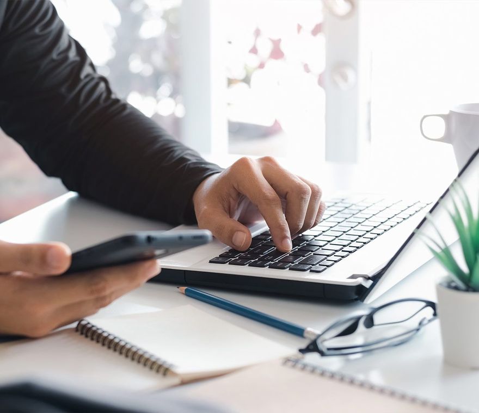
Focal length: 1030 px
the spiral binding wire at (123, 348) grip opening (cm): 1.3
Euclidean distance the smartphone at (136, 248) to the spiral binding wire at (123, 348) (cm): 11.3
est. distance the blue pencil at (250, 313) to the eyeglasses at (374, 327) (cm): 11.7
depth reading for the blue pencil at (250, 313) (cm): 96.2
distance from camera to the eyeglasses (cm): 93.6
